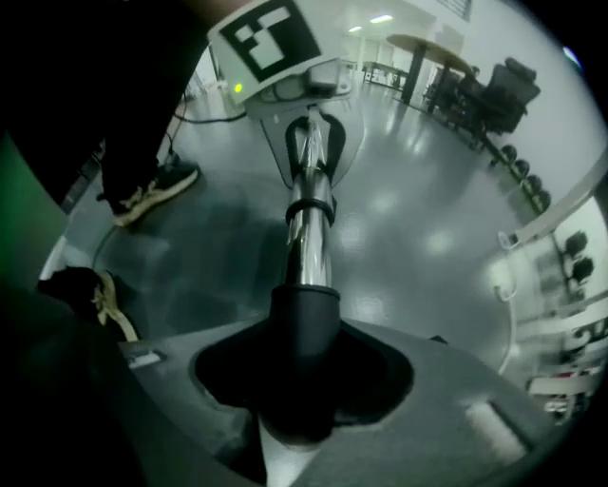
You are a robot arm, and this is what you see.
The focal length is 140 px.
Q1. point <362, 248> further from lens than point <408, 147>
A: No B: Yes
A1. A

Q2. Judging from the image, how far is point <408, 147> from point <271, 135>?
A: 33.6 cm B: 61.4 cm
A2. B

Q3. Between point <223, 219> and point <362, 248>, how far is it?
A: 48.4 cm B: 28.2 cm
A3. B

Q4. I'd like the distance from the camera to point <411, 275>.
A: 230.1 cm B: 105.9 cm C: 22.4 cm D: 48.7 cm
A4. C

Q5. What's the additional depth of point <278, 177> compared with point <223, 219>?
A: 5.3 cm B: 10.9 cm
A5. A

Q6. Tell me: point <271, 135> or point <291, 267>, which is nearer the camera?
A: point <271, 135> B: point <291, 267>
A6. B

